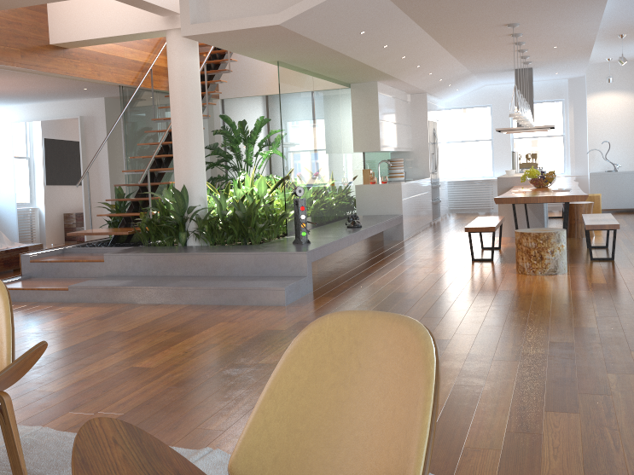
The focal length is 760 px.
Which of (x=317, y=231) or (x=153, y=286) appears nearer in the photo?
(x=153, y=286)

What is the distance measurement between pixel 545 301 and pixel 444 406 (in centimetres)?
265

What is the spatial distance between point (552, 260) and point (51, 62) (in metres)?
5.52

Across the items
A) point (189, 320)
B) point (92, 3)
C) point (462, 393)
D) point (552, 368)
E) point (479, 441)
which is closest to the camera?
point (479, 441)

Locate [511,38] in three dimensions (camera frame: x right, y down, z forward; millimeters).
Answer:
(2341, -2398, 9173)

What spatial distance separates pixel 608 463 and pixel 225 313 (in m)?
3.61

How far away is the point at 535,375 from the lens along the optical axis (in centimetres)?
393

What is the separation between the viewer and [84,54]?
8.56 metres

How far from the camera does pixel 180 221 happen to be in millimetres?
7585

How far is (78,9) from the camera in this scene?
7.81 metres

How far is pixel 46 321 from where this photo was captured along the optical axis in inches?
233

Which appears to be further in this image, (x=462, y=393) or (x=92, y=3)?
(x=92, y=3)

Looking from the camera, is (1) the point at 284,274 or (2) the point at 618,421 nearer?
(2) the point at 618,421

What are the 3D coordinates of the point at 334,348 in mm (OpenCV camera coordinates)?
(44, 289, 1991)

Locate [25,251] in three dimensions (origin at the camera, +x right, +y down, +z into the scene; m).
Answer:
(-3.72, 0.18, 9.48)

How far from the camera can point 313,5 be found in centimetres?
591

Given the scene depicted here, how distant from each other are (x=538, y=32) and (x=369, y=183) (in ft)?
11.3

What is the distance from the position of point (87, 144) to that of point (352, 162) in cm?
421

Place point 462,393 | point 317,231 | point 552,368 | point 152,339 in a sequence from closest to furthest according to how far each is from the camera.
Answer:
point 462,393
point 552,368
point 152,339
point 317,231

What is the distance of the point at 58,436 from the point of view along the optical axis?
10.8 feet

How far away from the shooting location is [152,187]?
29.5 ft

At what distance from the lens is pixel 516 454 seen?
291 cm

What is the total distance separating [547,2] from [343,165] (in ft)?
12.9
